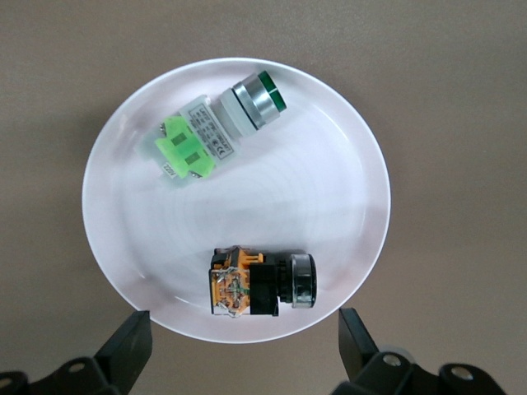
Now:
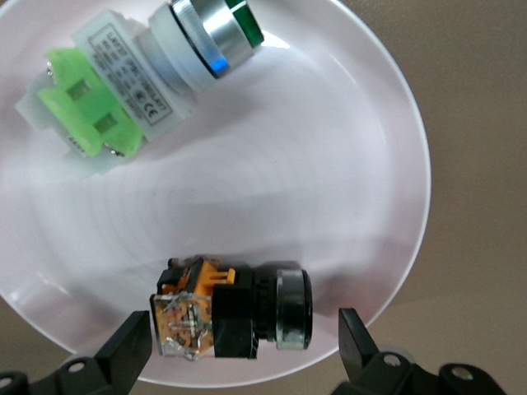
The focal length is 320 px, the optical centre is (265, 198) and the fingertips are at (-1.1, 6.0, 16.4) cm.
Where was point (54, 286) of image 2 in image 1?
[133, 269]
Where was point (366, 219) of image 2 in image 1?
[350, 218]
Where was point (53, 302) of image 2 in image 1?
[132, 279]
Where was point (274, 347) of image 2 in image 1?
[290, 307]
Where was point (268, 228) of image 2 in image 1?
[284, 225]
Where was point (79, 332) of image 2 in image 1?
[147, 299]
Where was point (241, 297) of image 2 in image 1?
[268, 270]
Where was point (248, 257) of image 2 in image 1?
[269, 246]
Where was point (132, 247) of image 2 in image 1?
[188, 240]
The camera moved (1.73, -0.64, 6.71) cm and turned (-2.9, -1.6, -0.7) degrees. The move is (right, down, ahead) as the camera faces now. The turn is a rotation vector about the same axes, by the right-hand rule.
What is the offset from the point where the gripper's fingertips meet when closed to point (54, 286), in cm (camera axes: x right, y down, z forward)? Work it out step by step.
Same point in image 1: (133, 269)
Lens distortion: small
Corrected for the turn = (133, 269) rotated by (2.9, 1.6, 0.7) degrees = (144, 250)
Shift in x = 144 - 54 = 90 px
Pixels from centre = 144 - 265 = -121 px
Depth = (focal length · move right - pixels from centre · move ahead) / shift = (320 · 1.73 - (-121) · 6.71) / 90 = (553.6 - (-811.91)) / 90 = 1365.51 / 90 = 15.2 cm
Right of the camera = (x - centre x) · depth / focal length = (54 - 265) · 15.2 / 320 = -10.0 cm
Down from the camera = (y - centre y) · depth / focal length = (286 - 198) · 15.2 / 320 = 4.2 cm
Offset = (right, down, depth) - fingertips = (-10.0, 4.2, 15.2) - (-1.1, 6.0, 16.4) = (-8.9, -1.8, -1.2) cm
Is that point where the fingertips would close? no
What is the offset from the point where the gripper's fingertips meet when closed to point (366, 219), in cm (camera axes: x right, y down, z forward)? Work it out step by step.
Same point in image 1: (350, 218)
Lens distortion: small
Corrected for the turn = (350, 218) rotated by (2.9, 1.6, 0.7) degrees = (359, 203)
Shift in y = 203 - 219 = -16 px
Pixels from centre = 203 - 198 = 5 px
Depth = (focal length · move down - pixels from centre · move ahead) / shift = (320 · (-0.64) - 5 · 6.71) / (-16) = (-204.8 - 33.55) / (-16) = -238.35 / (-16) = 14.9 cm
Right of the camera = (x - centre x) · depth / focal length = (366 - 265) · 14.9 / 320 = 4.7 cm
Down from the camera = (y - centre y) · depth / focal length = (219 - 198) · 14.9 / 320 = 1.0 cm
Offset = (right, down, depth) - fingertips = (4.7, 1.0, 14.9) - (-1.1, 6.0, 16.4) = (5.8, -5.0, -1.5) cm
Is that point where the fingertips would close? no
